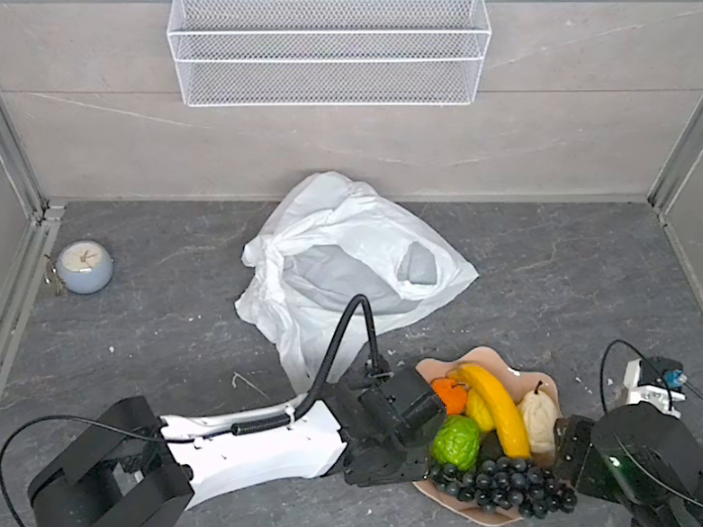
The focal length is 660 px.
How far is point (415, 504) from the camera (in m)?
0.872
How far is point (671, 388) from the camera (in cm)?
60.8
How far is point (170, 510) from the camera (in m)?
0.452
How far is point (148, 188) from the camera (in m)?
1.254
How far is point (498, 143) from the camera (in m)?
1.168
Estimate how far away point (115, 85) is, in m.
1.067
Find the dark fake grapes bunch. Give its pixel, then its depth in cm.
(525, 488), 79.1 cm
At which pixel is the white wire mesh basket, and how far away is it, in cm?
(437, 53), 89.6 cm
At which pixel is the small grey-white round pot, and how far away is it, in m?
(84, 266), 1.081 m
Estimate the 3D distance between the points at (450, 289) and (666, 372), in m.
0.414
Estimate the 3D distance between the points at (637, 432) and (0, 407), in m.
0.857
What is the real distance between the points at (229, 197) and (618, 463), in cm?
87.0
